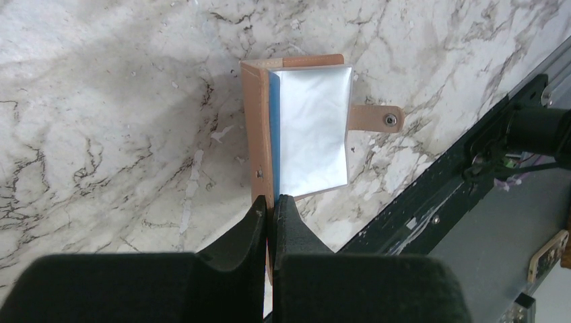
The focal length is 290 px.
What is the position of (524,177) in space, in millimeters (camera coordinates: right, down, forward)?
(409, 22, 500)

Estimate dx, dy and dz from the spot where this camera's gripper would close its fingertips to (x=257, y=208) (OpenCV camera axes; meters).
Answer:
(-0.005, -0.001, -0.029)

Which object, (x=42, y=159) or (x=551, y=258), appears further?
(x=551, y=258)

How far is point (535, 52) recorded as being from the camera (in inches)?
16.29

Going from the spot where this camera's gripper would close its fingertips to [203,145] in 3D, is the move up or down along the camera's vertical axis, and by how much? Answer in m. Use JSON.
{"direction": "up", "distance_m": 0.033}

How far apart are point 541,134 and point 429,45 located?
20.9cm

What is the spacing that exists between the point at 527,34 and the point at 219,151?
44.5cm

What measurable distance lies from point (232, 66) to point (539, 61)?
0.476 meters

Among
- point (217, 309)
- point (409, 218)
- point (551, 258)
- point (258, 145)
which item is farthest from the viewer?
point (551, 258)

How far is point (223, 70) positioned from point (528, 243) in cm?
71.4

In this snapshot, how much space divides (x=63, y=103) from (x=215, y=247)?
14.1 centimetres

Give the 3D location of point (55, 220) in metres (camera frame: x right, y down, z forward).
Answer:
(-0.138, 0.033, 0.171)

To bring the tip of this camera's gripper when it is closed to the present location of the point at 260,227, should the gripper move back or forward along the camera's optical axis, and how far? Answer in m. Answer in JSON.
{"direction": "back", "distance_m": 0.051}

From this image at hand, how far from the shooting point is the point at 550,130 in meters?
0.361

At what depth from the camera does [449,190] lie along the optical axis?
1.268ft

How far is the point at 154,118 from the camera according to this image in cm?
18.4

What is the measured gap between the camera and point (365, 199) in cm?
30.8

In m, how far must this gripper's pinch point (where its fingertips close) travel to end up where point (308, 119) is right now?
0.070

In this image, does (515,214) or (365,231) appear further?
(515,214)

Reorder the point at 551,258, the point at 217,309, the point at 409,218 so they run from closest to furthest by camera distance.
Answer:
1. the point at 217,309
2. the point at 409,218
3. the point at 551,258

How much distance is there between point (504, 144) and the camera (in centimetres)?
41.1

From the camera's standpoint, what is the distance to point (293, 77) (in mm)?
184

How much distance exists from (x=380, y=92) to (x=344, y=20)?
0.077 metres

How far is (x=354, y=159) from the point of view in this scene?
28.5 cm

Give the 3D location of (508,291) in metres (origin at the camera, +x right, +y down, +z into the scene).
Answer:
(0.472, 0.271, 0.618)

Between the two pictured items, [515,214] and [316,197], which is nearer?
[316,197]

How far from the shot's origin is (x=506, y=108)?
0.404 metres
